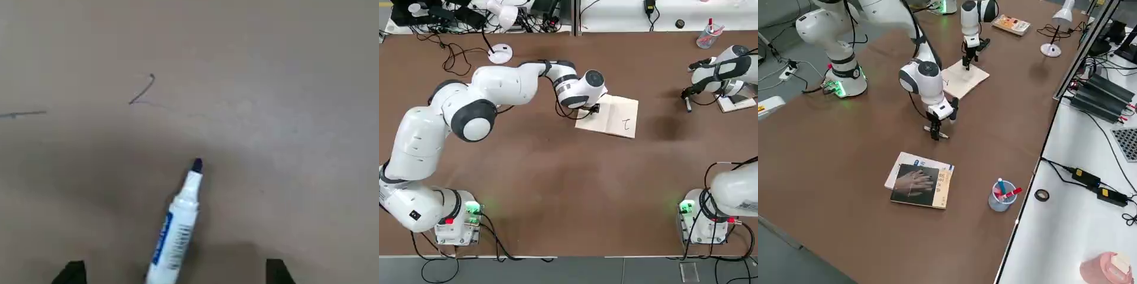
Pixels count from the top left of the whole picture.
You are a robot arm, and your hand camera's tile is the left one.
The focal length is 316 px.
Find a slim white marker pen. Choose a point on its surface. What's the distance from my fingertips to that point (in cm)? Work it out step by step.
Where the fingertips would meet: pixel (178, 263), depth ≈ 15.6 cm
Slim white marker pen: pixel (167, 268), depth ≈ 16.2 cm
Ahead = object depth − fingertip depth = 16.2 − 15.6 = 0.6 cm
Right of the fingertips ≈ -0.6 cm
Down from the fingertips ≈ 0.5 cm
Distance = √(ahead² + right² + down²) = √(0.6² + (-0.6)² + 0.5²) = 1.0 cm
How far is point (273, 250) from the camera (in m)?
0.168
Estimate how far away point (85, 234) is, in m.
0.172
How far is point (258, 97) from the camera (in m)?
0.168
